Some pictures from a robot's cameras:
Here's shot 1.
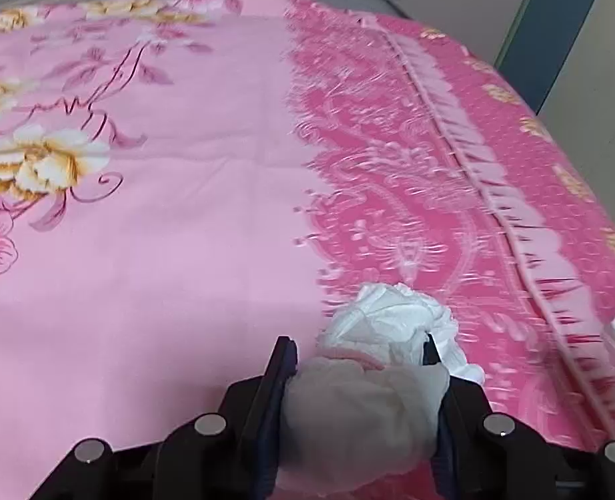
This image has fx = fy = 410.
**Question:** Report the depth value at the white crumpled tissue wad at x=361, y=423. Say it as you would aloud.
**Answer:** eighty-six millimetres

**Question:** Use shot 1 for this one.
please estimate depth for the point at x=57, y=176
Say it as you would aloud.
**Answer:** two hundred fifteen millimetres

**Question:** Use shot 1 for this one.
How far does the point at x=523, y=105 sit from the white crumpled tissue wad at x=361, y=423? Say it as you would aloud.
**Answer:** five hundred nine millimetres

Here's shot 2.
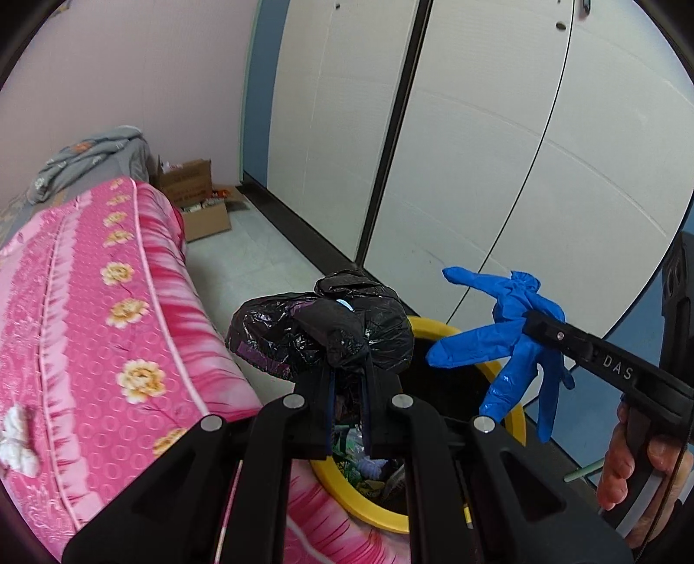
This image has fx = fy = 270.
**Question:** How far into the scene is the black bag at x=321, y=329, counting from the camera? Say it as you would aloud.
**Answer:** one hundred nine millimetres

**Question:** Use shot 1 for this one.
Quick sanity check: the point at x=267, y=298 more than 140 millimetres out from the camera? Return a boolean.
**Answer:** true

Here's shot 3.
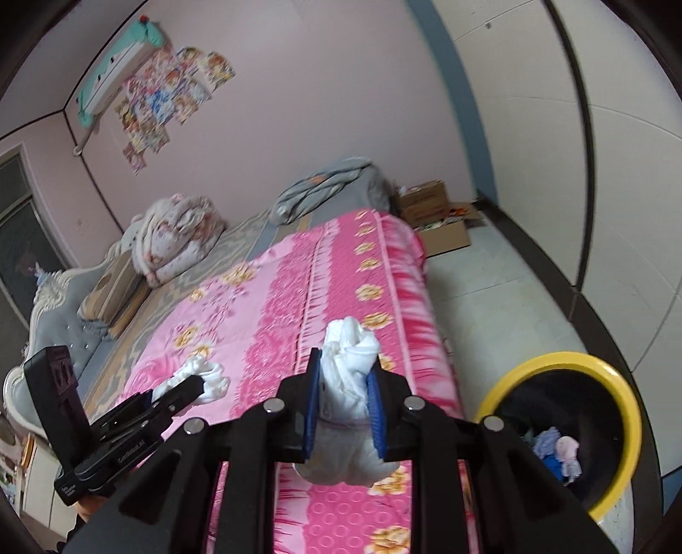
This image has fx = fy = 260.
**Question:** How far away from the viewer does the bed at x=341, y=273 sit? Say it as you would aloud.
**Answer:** six hundred four millimetres

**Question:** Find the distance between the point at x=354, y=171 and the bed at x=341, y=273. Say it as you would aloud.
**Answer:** nine hundred seventy millimetres

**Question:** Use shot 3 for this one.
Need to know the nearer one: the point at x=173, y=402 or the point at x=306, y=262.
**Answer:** the point at x=173, y=402

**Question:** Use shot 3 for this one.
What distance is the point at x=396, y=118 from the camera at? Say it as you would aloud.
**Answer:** one thousand three hundred thirty-seven millimetres

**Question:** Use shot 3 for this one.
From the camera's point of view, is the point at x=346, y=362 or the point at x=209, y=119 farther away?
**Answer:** the point at x=209, y=119

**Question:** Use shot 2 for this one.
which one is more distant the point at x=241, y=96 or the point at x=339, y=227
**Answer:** the point at x=241, y=96

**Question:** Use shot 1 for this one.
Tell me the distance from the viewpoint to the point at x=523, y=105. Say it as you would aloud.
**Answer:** four hundred fifty-four millimetres

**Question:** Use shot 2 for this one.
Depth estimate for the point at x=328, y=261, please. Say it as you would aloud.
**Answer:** one thousand one hundred twenty-nine millimetres

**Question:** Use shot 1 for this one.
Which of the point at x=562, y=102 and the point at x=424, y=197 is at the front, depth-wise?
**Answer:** the point at x=424, y=197

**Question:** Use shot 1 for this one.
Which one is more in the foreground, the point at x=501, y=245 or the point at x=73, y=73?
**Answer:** the point at x=501, y=245

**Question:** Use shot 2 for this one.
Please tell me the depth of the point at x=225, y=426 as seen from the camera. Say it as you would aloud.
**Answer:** sixty-three millimetres

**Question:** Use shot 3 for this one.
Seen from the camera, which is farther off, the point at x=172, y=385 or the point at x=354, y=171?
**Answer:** the point at x=354, y=171

